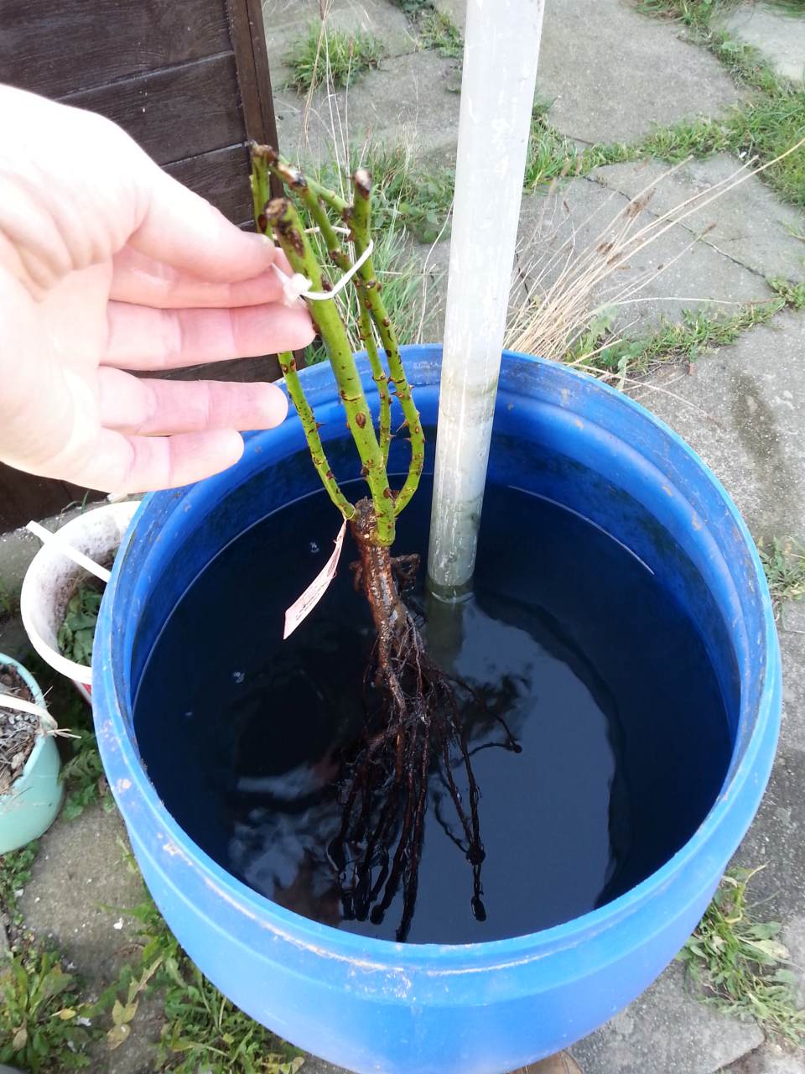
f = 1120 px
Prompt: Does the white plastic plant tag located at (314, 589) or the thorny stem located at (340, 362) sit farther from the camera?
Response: The white plastic plant tag.

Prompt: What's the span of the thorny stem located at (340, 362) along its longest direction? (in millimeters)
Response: ~231 millimeters.

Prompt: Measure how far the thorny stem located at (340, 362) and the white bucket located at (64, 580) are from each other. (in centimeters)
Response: ~54.0 centimeters.

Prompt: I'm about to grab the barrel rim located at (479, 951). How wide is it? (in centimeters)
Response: ~41.6 centimeters.

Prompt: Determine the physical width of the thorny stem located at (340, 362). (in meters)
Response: ~0.015 meters.

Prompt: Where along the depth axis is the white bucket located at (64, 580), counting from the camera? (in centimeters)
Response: ~113.7 centimeters.

